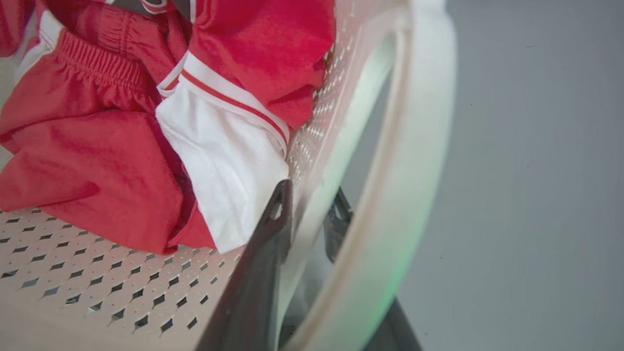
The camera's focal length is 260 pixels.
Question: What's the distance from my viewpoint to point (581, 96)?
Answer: 18.2 inches

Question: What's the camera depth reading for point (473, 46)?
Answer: 17.7 inches

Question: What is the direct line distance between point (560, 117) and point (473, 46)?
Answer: 8.2 inches

